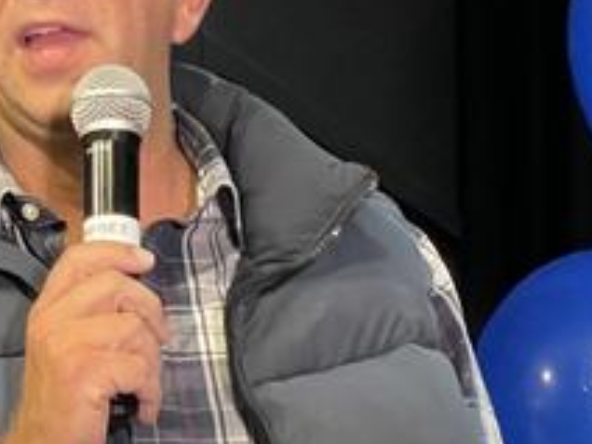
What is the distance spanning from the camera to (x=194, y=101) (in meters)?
2.02

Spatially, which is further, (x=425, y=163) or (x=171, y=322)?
(x=425, y=163)

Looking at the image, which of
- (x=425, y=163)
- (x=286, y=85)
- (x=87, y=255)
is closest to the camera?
(x=87, y=255)

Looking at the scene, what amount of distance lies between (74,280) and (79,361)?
0.17ft

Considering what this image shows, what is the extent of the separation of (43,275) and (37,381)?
304mm

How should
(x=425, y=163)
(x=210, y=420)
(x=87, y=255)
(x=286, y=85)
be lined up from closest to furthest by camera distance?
(x=87, y=255)
(x=210, y=420)
(x=286, y=85)
(x=425, y=163)

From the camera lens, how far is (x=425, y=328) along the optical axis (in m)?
1.85

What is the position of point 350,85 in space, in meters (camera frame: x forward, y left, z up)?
(4.35, -0.10, 0.26)

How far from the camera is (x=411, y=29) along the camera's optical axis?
4.73 m

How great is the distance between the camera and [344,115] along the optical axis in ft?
14.1

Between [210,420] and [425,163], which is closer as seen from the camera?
[210,420]

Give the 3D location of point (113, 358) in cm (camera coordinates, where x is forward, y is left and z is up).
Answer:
(137, 11, -8)

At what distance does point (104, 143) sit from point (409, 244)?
1.66 feet

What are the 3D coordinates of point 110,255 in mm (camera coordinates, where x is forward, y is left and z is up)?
(1387, 113, -20)

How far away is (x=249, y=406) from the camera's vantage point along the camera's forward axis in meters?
1.72

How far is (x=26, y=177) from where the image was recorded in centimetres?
186

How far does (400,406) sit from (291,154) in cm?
26

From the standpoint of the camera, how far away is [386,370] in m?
1.78

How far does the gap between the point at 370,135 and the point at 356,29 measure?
0.71 feet

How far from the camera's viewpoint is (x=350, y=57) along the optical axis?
4.35 m

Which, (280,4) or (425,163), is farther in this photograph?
(425,163)

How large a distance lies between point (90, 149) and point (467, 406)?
1.76ft

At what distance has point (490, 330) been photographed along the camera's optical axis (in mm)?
3226
